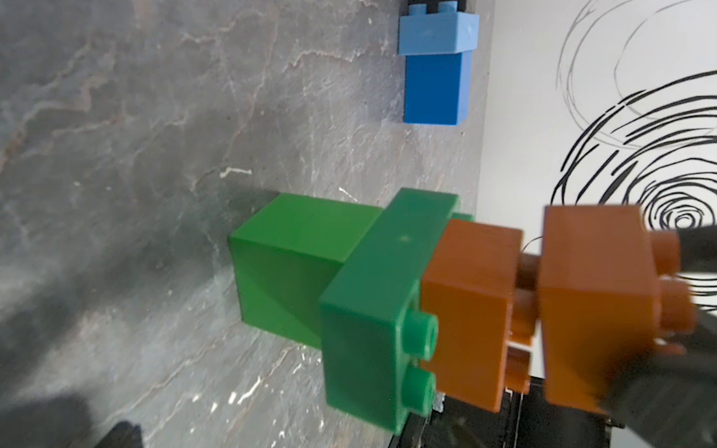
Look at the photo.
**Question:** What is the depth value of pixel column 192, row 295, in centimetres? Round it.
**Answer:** 11 centimetres

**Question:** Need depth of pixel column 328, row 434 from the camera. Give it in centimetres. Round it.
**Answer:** 23 centimetres

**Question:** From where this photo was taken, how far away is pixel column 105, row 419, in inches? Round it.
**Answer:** 4 inches

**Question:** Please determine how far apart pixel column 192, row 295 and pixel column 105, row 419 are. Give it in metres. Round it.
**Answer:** 0.03 metres

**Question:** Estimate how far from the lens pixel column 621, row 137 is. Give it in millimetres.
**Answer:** 614 millimetres

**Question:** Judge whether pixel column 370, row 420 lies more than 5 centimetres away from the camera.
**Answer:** Yes

